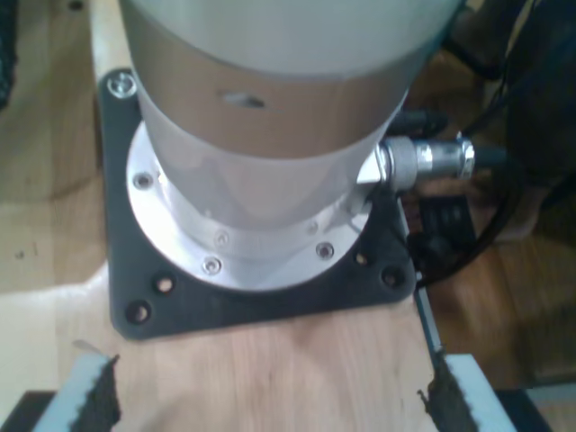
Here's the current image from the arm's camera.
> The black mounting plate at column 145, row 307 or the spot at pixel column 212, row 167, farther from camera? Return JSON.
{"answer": "black mounting plate at column 145, row 307"}
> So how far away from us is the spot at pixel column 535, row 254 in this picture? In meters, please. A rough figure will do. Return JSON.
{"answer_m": 1.16}
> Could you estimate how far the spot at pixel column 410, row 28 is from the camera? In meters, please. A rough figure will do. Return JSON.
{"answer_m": 0.13}
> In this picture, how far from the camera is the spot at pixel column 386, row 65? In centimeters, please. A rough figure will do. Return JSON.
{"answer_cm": 14}
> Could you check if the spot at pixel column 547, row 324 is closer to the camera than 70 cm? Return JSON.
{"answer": false}
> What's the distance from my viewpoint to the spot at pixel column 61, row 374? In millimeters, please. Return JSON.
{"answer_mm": 245}
